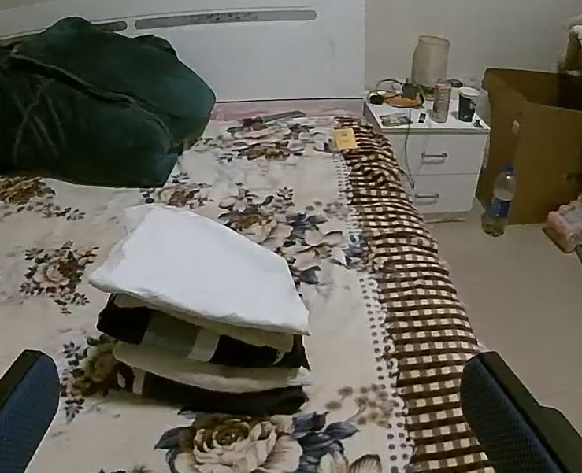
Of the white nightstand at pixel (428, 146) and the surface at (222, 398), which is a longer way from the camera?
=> The white nightstand at pixel (428, 146).
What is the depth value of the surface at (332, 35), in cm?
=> 171.3 centimetres.
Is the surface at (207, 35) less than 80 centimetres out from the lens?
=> No.
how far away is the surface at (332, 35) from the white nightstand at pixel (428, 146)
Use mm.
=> 551 millimetres.
